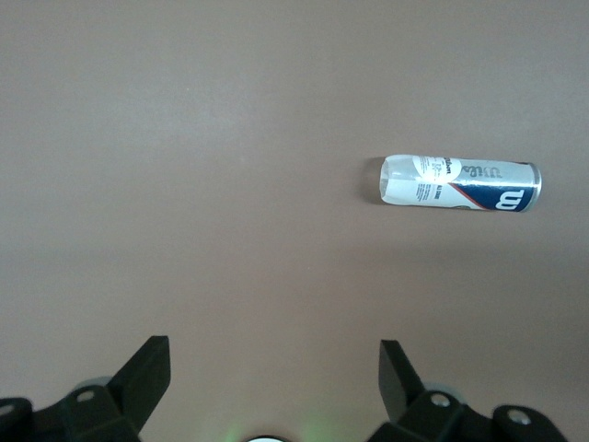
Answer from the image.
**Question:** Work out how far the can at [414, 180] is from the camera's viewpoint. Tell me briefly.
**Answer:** From the viewpoint of this photo, the can at [414, 180] is 506mm away.

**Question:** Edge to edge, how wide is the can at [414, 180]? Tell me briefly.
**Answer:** Measured across, the can at [414, 180] comes to 71mm.

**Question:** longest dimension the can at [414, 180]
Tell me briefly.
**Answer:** The longest visible dimension of the can at [414, 180] is 224mm.

